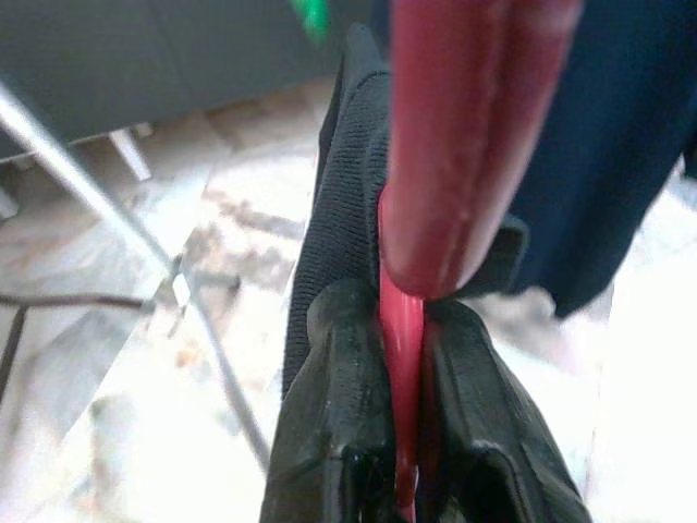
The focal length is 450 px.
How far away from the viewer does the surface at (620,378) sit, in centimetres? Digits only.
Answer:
76.7
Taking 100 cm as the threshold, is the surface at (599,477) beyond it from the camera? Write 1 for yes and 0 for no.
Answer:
0
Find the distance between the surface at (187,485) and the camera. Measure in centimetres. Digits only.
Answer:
75.6
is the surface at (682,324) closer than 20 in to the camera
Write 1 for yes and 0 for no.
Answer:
0
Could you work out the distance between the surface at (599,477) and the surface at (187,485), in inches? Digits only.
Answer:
26.5
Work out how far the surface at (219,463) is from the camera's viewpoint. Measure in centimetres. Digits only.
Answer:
77.2
